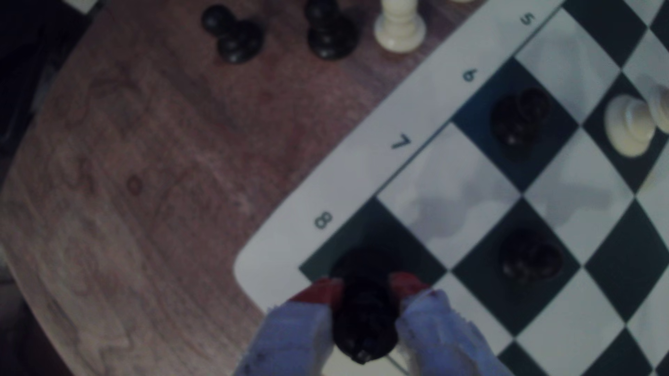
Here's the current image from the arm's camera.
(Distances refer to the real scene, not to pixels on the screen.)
distance the spot at <460, 95> to the spot at <346, 221>: 5.9 centimeters
distance the spot at <375, 23> to the spot at <263, 61>: 4.4 centimeters
distance between the spot at <77, 246> and the spot at <536, 314>: 19.7 centimeters
the spot at <77, 246> depth from viewpoint: 16.1 centimeters
sensor-to-spot at <263, 61> distance: 15.3 centimeters
